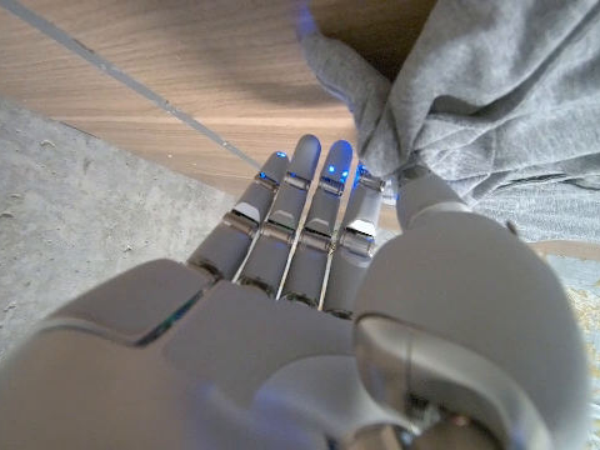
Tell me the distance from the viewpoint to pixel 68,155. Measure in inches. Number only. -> 14.9
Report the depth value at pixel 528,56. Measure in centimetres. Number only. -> 7.7
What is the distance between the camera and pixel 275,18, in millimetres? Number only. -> 122
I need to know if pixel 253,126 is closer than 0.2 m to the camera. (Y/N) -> N
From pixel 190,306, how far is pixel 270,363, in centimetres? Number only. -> 2.5
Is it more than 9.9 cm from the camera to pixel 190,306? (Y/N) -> N
